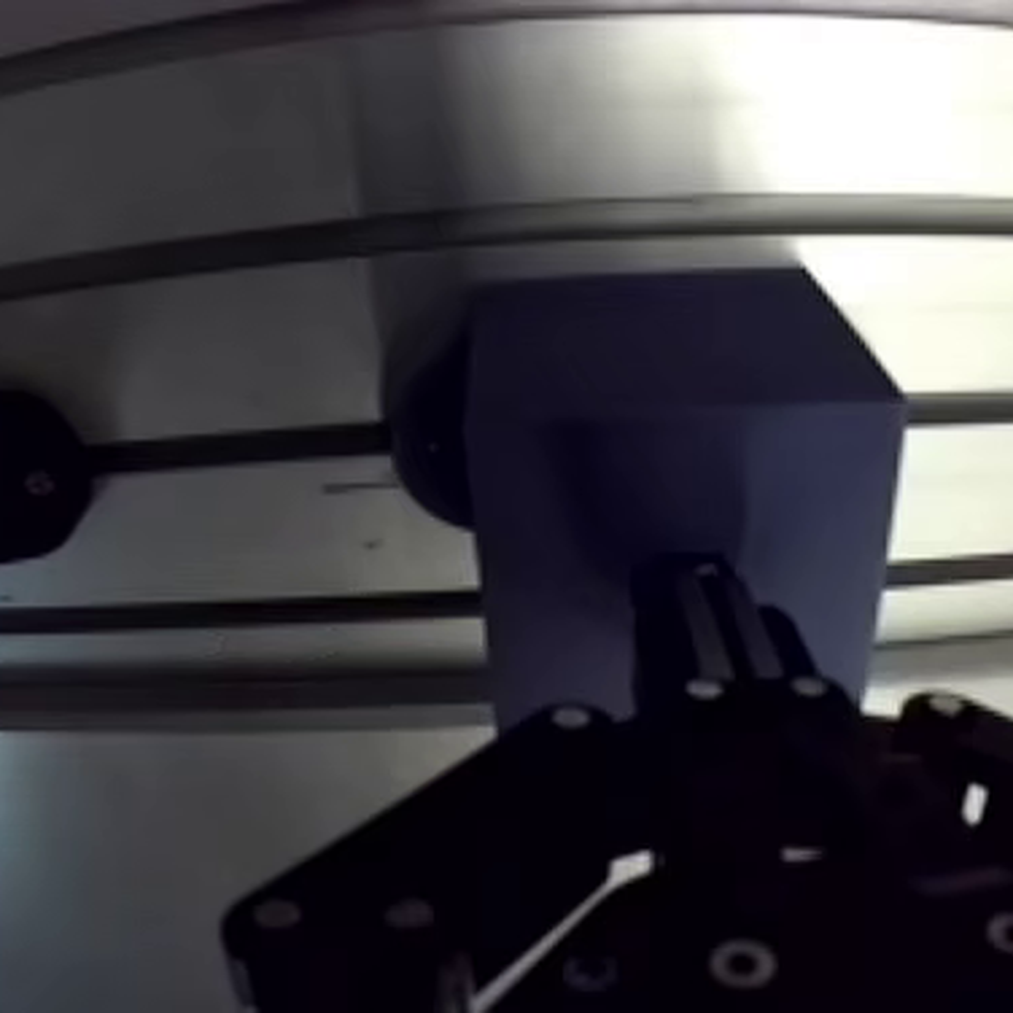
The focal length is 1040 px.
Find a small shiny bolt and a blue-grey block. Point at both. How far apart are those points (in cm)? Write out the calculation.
Small shiny bolt: at (276, 911), depth ≈ 9.5 cm
Blue-grey block: at (685, 402), depth ≈ 16.9 cm
Offset across the image ≈ 7.7 cm
Depth offset = 16.9 - 9.5 = 7.4 cm
Distance = √(offset across the image² + depth offset²) = √(7.7² + 7.4²) = 10.7 cm
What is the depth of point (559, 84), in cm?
20.1
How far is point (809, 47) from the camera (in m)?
0.196
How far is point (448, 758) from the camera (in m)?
0.284
